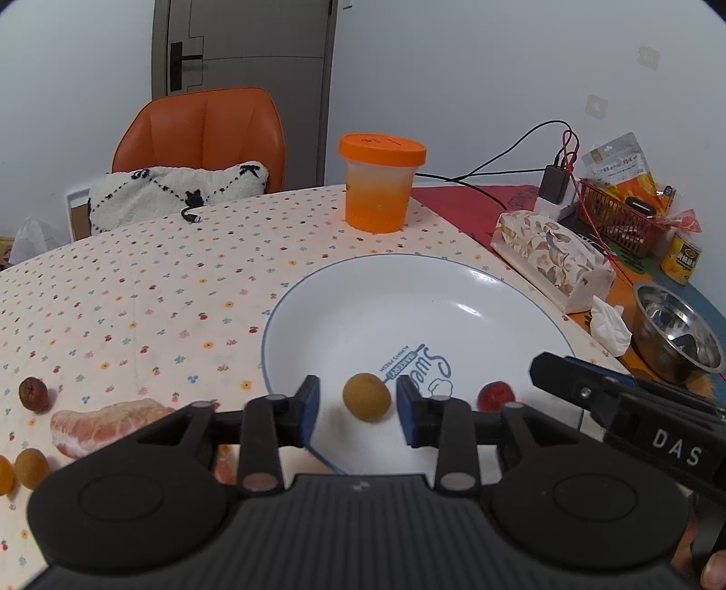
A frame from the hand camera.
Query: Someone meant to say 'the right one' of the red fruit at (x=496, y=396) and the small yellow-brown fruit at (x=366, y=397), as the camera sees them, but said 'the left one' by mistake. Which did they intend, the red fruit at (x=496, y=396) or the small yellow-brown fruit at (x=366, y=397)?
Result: The red fruit.
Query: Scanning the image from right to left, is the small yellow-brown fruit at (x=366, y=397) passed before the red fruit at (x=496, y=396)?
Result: No.
